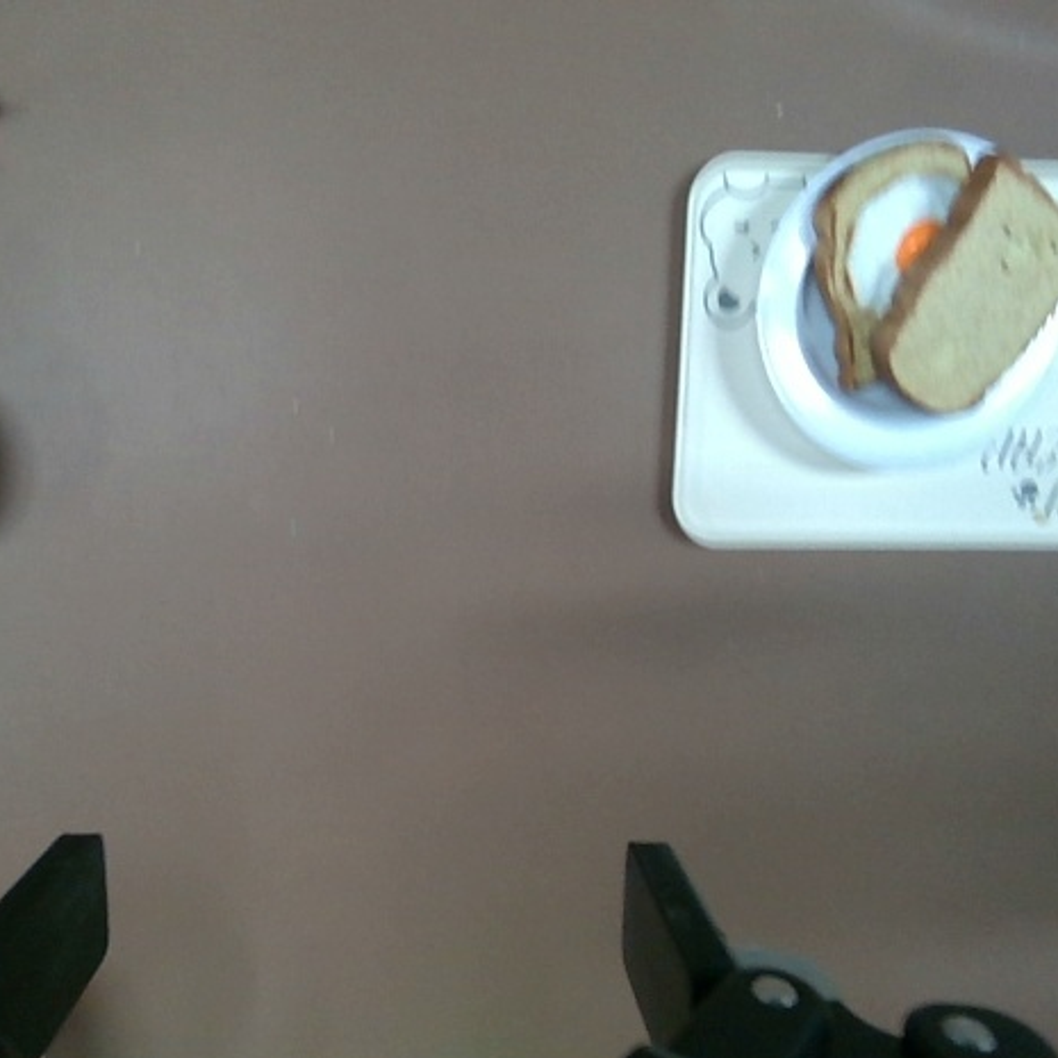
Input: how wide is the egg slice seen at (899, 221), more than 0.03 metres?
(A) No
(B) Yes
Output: (B) Yes
